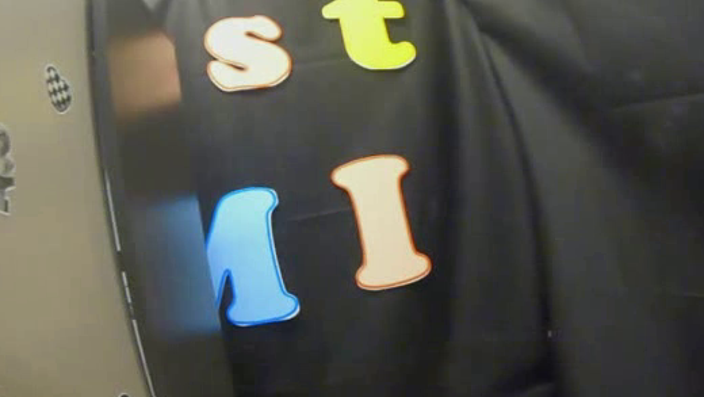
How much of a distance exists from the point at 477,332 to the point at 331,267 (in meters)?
0.37

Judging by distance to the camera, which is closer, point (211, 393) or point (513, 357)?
point (211, 393)

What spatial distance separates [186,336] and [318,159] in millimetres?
573

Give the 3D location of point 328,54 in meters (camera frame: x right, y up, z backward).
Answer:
(-0.040, 0.391, -0.988)

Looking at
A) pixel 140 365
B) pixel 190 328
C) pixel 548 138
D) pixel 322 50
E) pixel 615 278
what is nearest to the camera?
pixel 140 365

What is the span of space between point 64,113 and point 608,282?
845 millimetres

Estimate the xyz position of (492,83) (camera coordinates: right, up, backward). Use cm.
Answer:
(33.7, 31.4, -95.7)

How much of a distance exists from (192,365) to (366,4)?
3.355 feet

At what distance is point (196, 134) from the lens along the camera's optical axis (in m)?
0.88

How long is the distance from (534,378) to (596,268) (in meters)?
0.33

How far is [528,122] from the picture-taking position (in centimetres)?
87.6

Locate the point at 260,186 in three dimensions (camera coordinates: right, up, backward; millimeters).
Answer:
(-188, 31, -888)

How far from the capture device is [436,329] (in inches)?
35.90

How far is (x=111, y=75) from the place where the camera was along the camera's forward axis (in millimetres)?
351

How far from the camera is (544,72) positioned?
81.9 cm

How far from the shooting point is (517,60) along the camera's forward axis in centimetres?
88.6

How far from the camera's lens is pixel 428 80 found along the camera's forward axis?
101.3 cm

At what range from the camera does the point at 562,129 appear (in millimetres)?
797

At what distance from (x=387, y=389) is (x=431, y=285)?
27.9 centimetres

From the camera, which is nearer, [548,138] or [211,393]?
[211,393]

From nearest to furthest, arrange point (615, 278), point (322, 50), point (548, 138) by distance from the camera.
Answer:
1. point (615, 278)
2. point (548, 138)
3. point (322, 50)

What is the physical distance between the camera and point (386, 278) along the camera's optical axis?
2.981ft

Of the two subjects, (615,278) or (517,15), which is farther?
(517,15)
